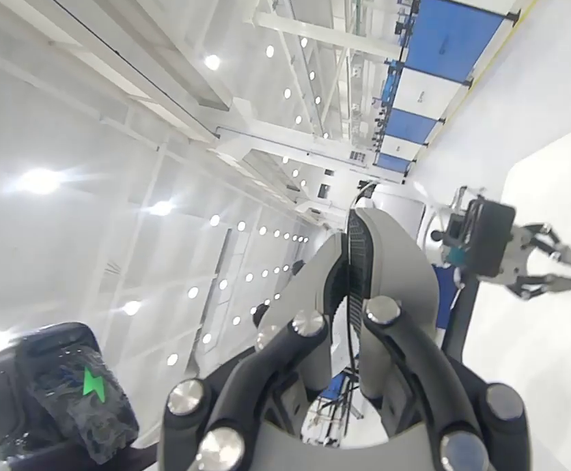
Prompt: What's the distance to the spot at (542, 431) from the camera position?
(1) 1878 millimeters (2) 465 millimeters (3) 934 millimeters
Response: 2

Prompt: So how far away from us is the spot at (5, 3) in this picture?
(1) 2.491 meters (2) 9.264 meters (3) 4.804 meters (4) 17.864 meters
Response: 1

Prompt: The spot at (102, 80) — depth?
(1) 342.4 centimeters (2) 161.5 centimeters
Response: 1

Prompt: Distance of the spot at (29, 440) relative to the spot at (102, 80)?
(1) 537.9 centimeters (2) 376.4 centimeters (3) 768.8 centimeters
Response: 2

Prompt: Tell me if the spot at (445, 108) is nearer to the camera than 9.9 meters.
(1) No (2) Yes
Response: 2

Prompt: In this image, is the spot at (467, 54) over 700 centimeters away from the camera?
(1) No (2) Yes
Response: 1

